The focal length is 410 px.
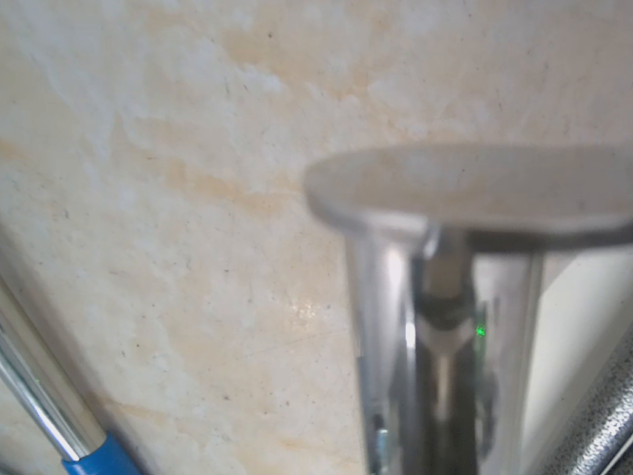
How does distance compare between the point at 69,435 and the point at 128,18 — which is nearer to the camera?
the point at 128,18

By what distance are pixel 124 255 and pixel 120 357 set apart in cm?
6.2

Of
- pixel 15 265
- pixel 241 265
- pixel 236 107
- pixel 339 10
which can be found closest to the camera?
pixel 339 10

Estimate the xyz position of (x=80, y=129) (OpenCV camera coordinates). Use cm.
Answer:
(-9.2, -3.9, 20.5)

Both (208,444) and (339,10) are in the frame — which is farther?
(208,444)

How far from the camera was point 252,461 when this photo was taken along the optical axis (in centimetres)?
24.6

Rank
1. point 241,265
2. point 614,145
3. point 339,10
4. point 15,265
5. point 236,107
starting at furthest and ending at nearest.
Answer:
1. point 15,265
2. point 241,265
3. point 236,107
4. point 339,10
5. point 614,145

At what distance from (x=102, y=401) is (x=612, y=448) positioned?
27.4cm

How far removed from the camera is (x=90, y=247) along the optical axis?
0.226 m

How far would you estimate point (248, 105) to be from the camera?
6.87 inches

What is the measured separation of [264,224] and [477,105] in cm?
9.8

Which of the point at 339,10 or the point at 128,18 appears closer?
the point at 339,10

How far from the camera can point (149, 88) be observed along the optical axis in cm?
18.7

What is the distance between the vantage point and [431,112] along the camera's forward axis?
0.149 meters

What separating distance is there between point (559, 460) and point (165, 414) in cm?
21.7

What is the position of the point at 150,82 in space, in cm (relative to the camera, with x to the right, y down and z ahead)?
(-5.9, -5.3, 18.6)

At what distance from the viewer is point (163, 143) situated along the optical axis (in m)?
0.193

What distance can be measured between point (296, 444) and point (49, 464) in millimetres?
183

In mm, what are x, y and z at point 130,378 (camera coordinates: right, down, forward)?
(-100, 76, 253)

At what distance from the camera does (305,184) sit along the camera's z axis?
0.174m

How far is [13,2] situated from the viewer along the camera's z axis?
7.69 inches

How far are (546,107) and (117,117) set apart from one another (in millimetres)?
167

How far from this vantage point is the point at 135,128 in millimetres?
196
